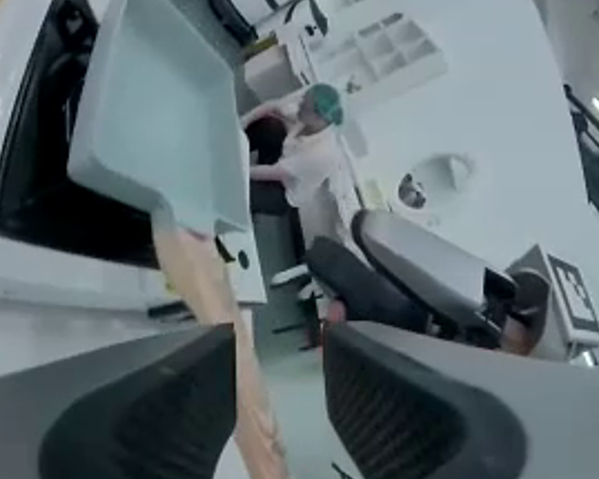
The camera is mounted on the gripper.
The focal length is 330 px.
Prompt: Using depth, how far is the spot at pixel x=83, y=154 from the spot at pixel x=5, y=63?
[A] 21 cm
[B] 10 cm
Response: B

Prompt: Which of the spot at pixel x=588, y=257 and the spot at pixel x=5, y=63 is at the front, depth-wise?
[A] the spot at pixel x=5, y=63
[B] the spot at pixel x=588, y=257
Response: A

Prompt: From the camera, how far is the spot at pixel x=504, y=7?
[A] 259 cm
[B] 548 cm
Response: A

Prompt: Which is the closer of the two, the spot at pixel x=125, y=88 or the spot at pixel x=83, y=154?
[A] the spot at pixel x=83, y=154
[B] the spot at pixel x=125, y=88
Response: A

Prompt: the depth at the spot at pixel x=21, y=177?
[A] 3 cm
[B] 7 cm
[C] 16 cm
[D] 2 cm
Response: C

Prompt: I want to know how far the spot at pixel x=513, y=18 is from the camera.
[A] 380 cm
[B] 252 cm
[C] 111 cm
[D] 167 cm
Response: B

